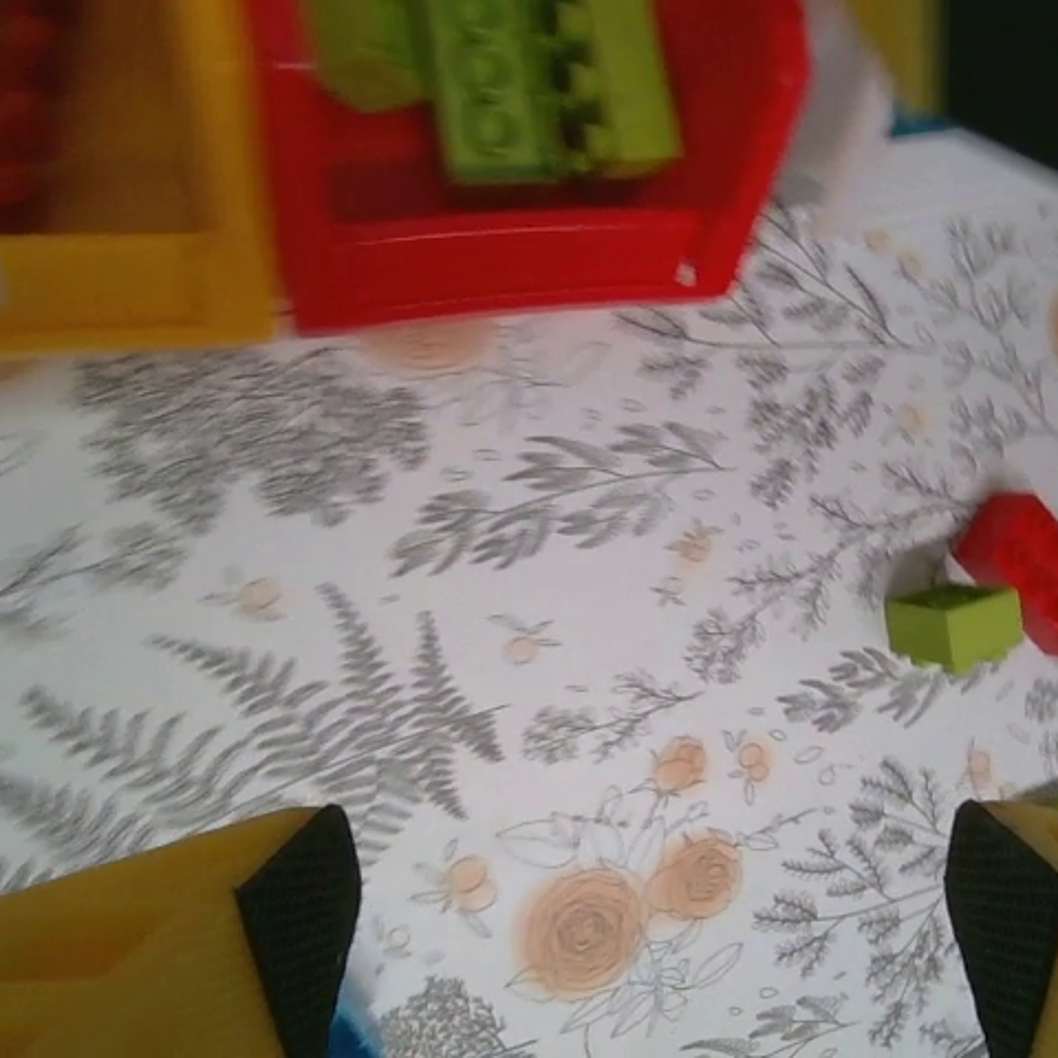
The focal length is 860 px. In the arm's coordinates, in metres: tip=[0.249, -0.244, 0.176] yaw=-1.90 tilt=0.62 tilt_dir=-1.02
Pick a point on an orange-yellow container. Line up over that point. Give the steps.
Orange-yellow container: pixel (150, 247)
Where the gripper would land: (412, 661)
Gap right in the image ≈ -0.059 m
Gap up in the image ≈ 0.095 m
Image right, in the arm's axes = (cos(yaw), sin(yaw)) = (cos(-1.90), sin(-1.90)) = (-0.323, -0.946)
Image up, in the arm's axes = (-sin(yaw), cos(yaw)) = (0.946, -0.323)
Move = gap right · image right + gap up · image up = -0.059 · (-0.323, -0.946) + 0.095 · (0.946, -0.323) = (0.109, 0.025) m
New position = tip + move = (0.249, -0.244) + (0.109, 0.025) = (0.358, -0.219) m
Length of the move = √(0.109² + 0.025²) = 0.112 m
Lined up before moving (within 0.02 m)? 0.112 ≥ 0.02, so no
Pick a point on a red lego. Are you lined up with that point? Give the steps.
Red lego: pixel (1017, 545)
Where the gripper would land: (412, 661)
Gap right in the image ≈ 0.206 m
Gap up in the image ≈ 0.029 m
Image right, in the arm's axes = (cos(yaw), sin(yaw)) = (cos(-1.90), sin(-1.90)) = (-0.323, -0.946)
Image up, in the arm's axes = (-sin(yaw), cos(yaw)) = (0.946, -0.323)
Move = gap right · image right + gap up · image up = 0.206 · (-0.323, -0.946) + 0.029 · (0.946, -0.323) = (-0.039, -0.204) m
New position = tip + move = (0.249, -0.244) + (-0.039, -0.204) = (0.210, -0.448) m
Length of the move = √((-0.039)² + (-0.204)²) = 0.208 m
Lined up (within 0.02 m)? 0.208 ≥ 0.02, so no
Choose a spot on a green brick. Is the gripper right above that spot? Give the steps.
Green brick: pixel (953, 627)
Where the gripper would land: (412, 661)
Gap right in the image ≈ 0.166 m
Gap up in the image ≈ 0.003 m
Image right, in the arm's axes = (cos(yaw), sin(yaw)) = (cos(-1.90), sin(-1.90)) = (-0.323, -0.946)
Image up, in the arm's axes = (-sin(yaw), cos(yaw)) = (0.946, -0.323)
Move = gap right · image right + gap up · image up = 0.166 · (-0.323, -0.946) + 0.003 · (0.946, -0.323) = (-0.051, -0.158) m
New position = tip + move = (0.249, -0.244) + (-0.051, -0.158) = (0.198, -0.402) m
Length of the move = √((-0.051)² + (-0.158)²) = 0.166 m
Lined up (within 0.02 m)? 0.166 ≥ 0.02, so no
